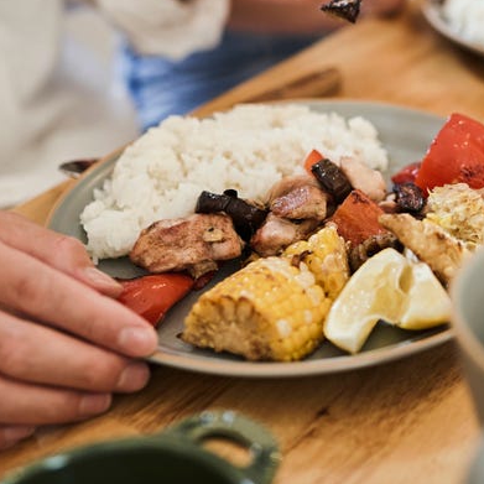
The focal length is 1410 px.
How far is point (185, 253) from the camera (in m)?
0.651
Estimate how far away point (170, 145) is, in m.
0.733
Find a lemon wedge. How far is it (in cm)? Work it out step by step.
Position in the image: (385, 300)
Edges: (326, 322), (438, 281)
Apparent size = √((438 − 326)² + (322 − 281)²) = 119 px
Real size ≈ 5.3 cm
Depth = focal length × real size / apparent size = 1410 × 5.3 / 119 = 62.8 cm
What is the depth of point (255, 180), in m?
0.710
